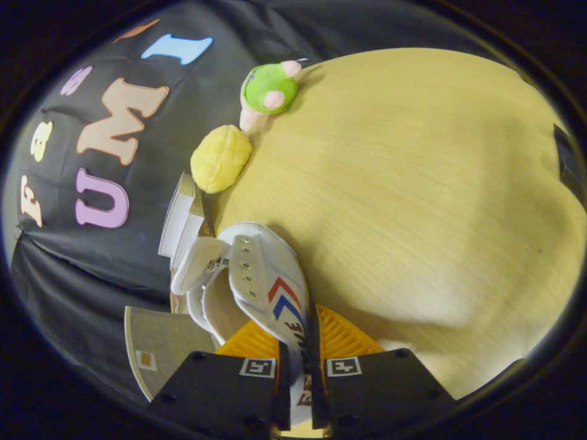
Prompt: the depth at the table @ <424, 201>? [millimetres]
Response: 118

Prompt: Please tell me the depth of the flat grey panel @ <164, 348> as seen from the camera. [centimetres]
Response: 20.8

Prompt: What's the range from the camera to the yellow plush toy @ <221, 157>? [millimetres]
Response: 395

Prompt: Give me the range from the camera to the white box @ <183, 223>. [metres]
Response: 0.407

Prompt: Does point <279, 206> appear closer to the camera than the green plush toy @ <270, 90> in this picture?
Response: yes

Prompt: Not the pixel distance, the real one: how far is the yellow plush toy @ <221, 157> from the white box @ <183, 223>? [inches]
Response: 7.3

